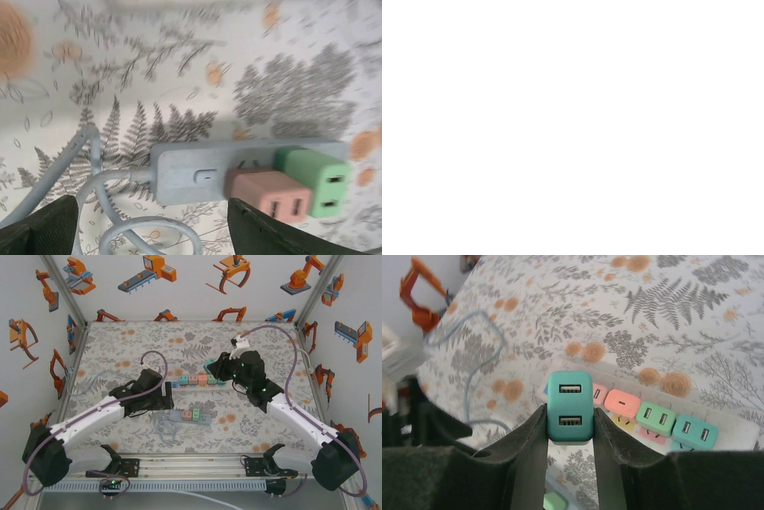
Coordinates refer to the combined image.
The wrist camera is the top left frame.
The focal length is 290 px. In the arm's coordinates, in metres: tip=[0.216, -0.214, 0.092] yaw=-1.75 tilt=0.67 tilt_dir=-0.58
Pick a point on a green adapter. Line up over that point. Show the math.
Green adapter: at (313, 180)
Going straight down, the gripper lands at: (125, 169)
Error right in the picture ≈ 0.117 m
Error up in the picture ≈ -0.002 m
Picture right, in the arm's axes = (cos(yaw), sin(yaw)) = (cos(-1.75), sin(-1.75)) = (-0.178, -0.984)
Picture up, in the arm's axes = (-sin(yaw), cos(yaw)) = (0.984, -0.178)
Move = error right × picture right + error up × picture up = 0.117 × (-0.178, -0.984) + (-0.002) × (0.984, -0.178) = (-0.023, -0.115) m
Target = tip + move = (0.216, -0.214) + (-0.023, -0.115) = (0.193, -0.329) m
Distance to move = √((-0.023)² + (-0.115)²) = 0.117 m
Lined up before moving (within 0.02 m)? 0.117 ≥ 0.02, so no
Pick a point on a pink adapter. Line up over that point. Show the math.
Pink adapter: at (269, 195)
Going straight down, the gripper lands at: (125, 169)
Error right in the picture ≈ 0.081 m
Error up in the picture ≈ -0.008 m
Picture right, in the arm's axes = (cos(yaw), sin(yaw)) = (cos(-1.75), sin(-1.75)) = (-0.178, -0.984)
Picture up, in the arm's axes = (-sin(yaw), cos(yaw)) = (0.984, -0.178)
Move = error right × picture right + error up × picture up = 0.081 × (-0.178, -0.984) + (-0.008) × (0.984, -0.178) = (-0.022, -0.078) m
Target = tip + move = (0.216, -0.214) + (-0.022, -0.078) = (0.194, -0.292) m
Distance to move = √((-0.022)² + (-0.078)²) = 0.081 m
Lined up before moving (within 0.02 m)? 0.081 ≥ 0.02, so no
